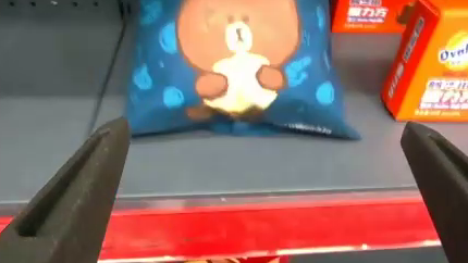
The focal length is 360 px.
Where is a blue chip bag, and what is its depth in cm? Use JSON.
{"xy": [234, 75], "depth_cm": 24.4}
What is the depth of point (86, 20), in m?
0.44
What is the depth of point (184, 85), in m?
0.25
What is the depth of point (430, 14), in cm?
26.4
